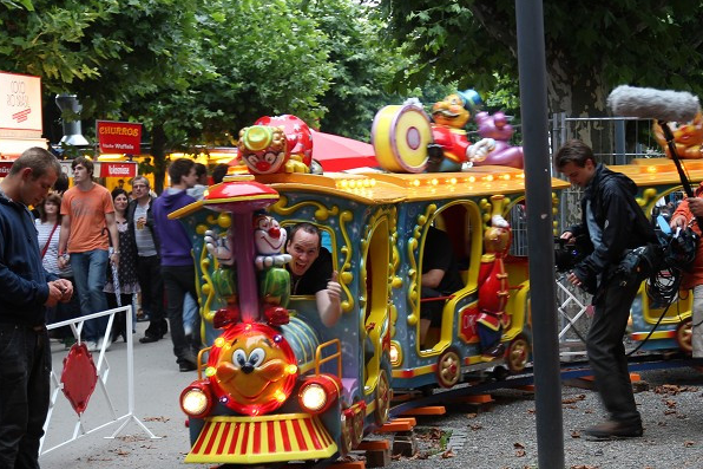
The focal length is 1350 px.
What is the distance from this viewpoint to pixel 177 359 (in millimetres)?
14217

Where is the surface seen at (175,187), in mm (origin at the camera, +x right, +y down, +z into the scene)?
(-1834, -491, 14144)

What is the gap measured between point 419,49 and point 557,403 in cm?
1233

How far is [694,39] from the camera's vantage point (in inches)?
857

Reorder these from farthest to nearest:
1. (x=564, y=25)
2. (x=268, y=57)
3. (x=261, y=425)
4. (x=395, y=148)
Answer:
1. (x=268, y=57)
2. (x=564, y=25)
3. (x=395, y=148)
4. (x=261, y=425)

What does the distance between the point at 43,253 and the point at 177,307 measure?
9.17ft

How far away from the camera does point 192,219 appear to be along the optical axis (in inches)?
335

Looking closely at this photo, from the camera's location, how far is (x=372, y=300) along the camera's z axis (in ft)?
32.3

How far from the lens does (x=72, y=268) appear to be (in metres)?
16.1

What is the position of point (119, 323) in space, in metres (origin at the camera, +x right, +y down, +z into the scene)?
(-2.83, 1.08, 16.60)

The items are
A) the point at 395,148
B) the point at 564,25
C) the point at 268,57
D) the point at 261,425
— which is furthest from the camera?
the point at 268,57

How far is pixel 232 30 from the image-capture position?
141 feet

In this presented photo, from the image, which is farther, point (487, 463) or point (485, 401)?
point (485, 401)

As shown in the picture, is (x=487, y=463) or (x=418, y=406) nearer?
(x=487, y=463)

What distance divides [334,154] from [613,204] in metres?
8.10

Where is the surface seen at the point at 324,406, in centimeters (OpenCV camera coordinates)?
(-16, 103, 808)

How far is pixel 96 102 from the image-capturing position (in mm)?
30250

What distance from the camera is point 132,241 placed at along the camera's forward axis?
54.5ft

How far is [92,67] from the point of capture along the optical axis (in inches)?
1103

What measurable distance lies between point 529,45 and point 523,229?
6080mm

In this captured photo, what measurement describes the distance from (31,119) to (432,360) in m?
17.7

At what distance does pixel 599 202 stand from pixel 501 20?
5.80 meters

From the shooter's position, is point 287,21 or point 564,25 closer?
point 564,25
